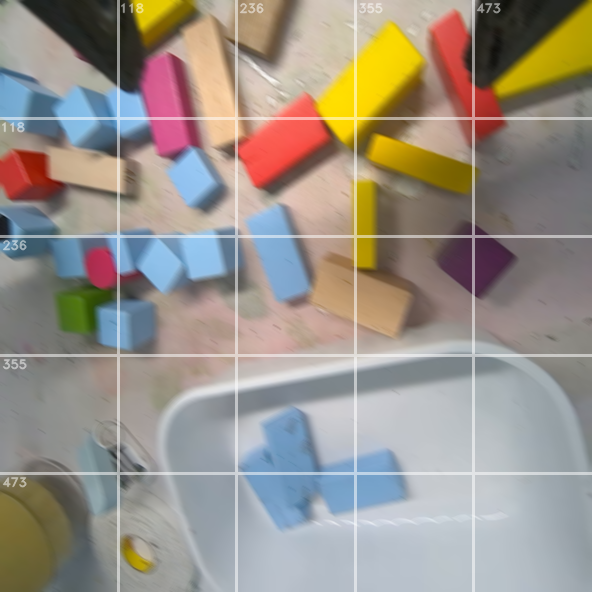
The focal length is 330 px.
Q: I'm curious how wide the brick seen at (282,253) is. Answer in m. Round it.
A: It measures about 0.03 metres.
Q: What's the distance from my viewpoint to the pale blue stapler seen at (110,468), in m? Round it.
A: The pale blue stapler seen at (110,468) sits about 0.29 metres away.
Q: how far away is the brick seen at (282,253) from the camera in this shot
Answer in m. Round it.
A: About 0.23 metres from the camera.
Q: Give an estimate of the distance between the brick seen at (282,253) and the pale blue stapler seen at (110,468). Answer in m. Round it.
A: Looks like 0.24 metres.
